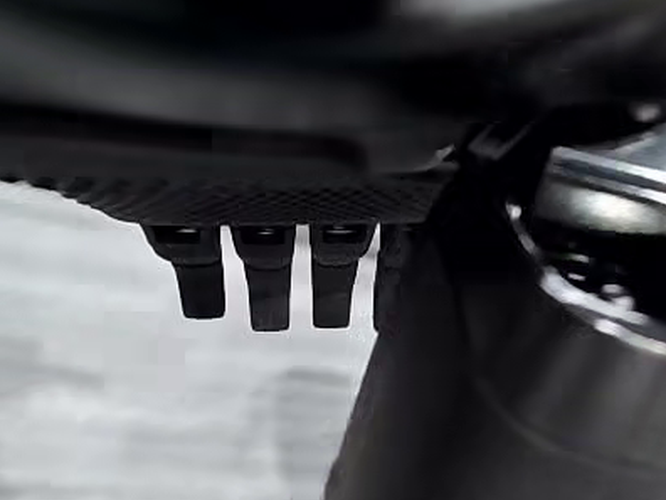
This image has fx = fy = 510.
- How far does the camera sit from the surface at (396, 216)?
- 9.0 centimeters.
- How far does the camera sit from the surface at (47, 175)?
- 7.0 centimeters.
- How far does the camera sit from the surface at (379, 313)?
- 14.6 centimeters.
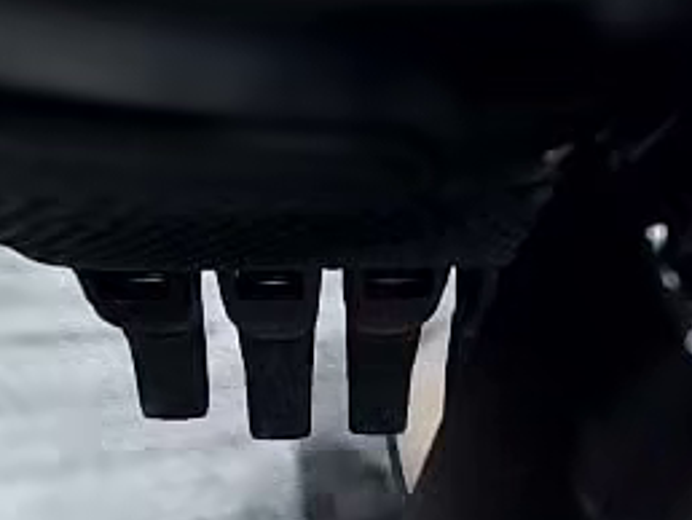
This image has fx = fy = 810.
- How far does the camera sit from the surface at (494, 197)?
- 7.7 centimeters.
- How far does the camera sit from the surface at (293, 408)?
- 17.6 centimeters.
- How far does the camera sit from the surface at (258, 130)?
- 6.3 centimeters.
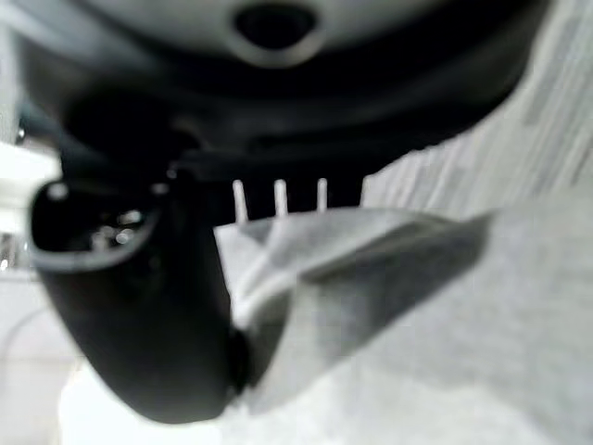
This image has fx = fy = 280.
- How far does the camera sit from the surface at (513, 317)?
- 6.5 centimeters.
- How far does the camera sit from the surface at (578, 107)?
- 55.0 centimeters.
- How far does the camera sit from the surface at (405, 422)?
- 6.8 centimeters.
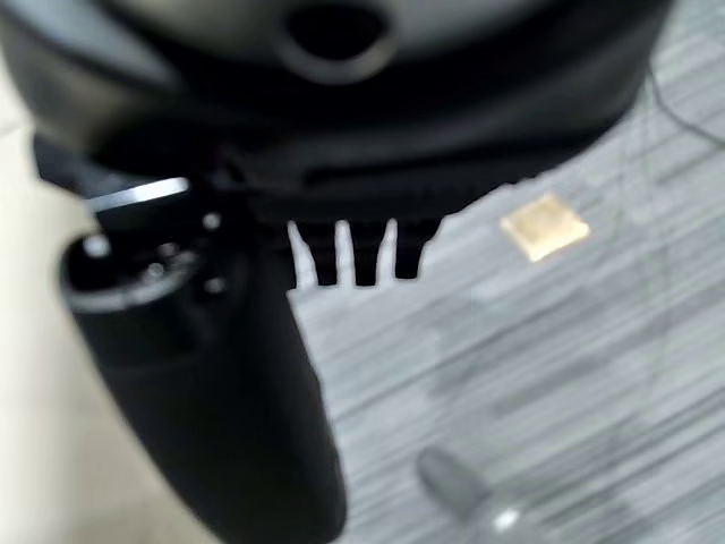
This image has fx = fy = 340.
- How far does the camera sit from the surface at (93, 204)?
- 6.1 centimeters.
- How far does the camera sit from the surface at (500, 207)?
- 74.9 centimeters.
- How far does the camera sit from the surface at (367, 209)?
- 7.3 centimeters.
